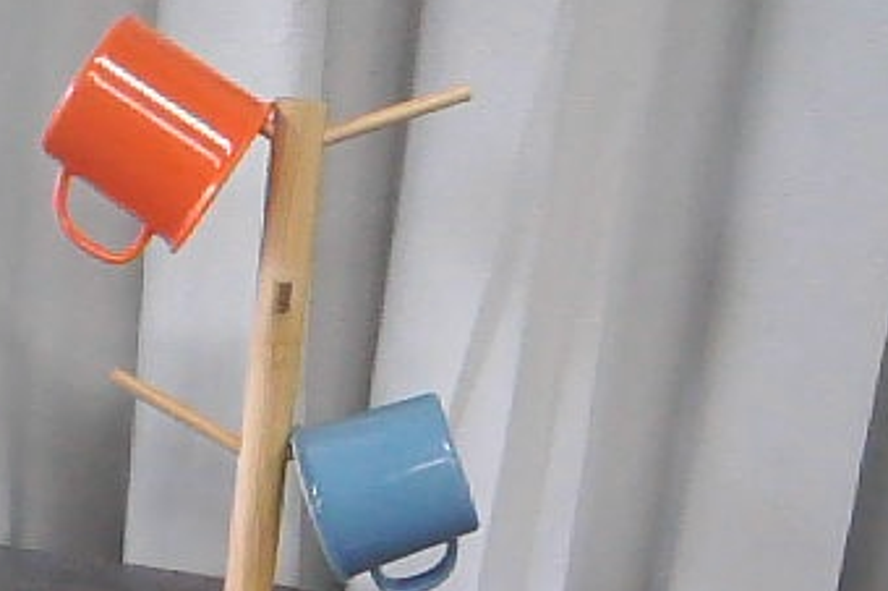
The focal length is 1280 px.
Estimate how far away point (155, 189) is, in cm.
51.2
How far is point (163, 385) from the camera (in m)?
0.75
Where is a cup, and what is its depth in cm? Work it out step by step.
Position in the image: (152, 126)
Edges: (63, 97), (211, 200)
Apparent span = sqrt((211 - 63)**2 + (200 - 97)**2) = 180 px
Real span ~ 6.9 cm
Distance from the camera = focal length * real span / apparent span = 1280 * 6.9 / 180 = 49.1 cm
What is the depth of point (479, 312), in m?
0.68
